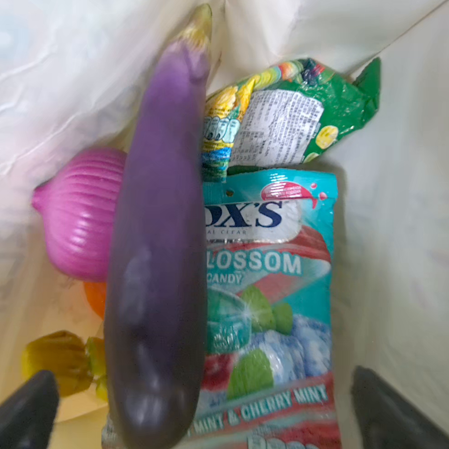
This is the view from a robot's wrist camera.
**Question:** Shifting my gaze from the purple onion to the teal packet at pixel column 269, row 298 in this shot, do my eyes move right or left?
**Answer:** right

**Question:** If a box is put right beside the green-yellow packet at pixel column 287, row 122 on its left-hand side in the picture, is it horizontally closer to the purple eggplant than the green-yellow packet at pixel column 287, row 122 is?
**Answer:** yes

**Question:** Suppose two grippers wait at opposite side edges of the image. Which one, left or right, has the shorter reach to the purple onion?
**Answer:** left

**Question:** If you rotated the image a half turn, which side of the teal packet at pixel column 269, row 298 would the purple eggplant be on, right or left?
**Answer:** right

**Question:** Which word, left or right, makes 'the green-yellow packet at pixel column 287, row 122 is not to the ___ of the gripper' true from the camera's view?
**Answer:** left

